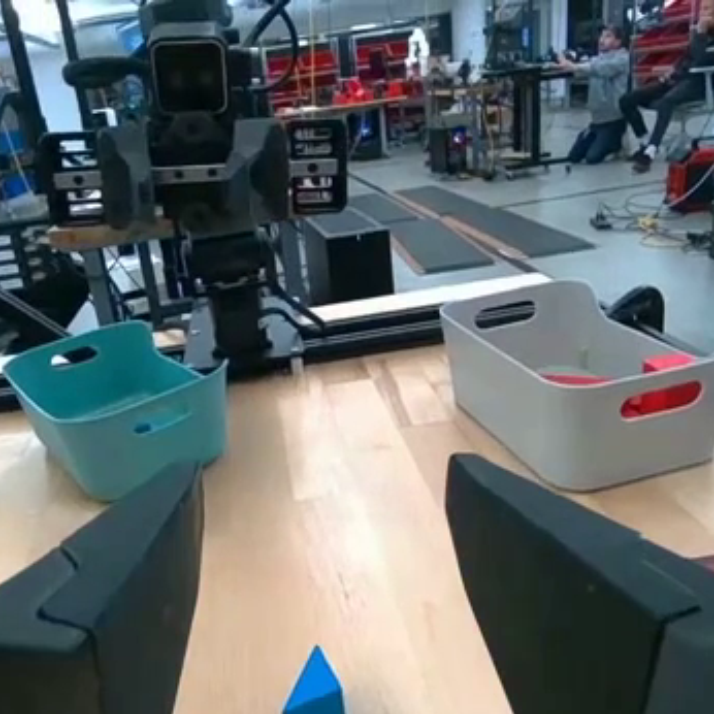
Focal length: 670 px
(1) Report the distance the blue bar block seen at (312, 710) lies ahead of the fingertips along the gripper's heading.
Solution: about 0.119 meters
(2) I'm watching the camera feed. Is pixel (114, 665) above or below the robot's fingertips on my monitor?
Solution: below
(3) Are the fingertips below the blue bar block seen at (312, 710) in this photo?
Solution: no
